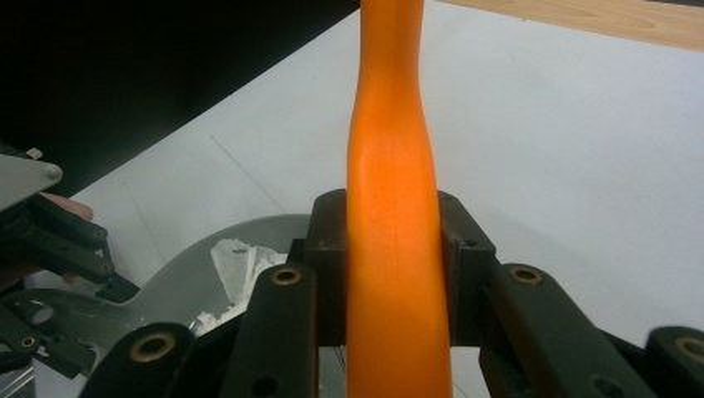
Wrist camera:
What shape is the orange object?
It is long and smooth, with a narrower neck towards the top.

Which is nearer in depth, the orange handle at pixel (391, 206) or pixel (641, 143)?
the orange handle at pixel (391, 206)

distance from camera to the point at pixel (178, 277)?
about 23 centimetres

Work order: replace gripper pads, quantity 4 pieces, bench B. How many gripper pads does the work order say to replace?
4 pieces

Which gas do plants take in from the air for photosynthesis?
Carbon dioxide

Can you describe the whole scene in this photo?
A black gripper holds a smooth orange object, which looks like a handle, above a pale surface. Behind it is a grey, rounded container with crumpled white scraps inside, and another black gripper mechanism is at the left. The upper left corner is very dark, and a strip of wood-like material runs along the top right.

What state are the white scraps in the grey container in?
Crumpled or torn

is pixel (354, 179) closer than 20 centimetres to the camera
yes

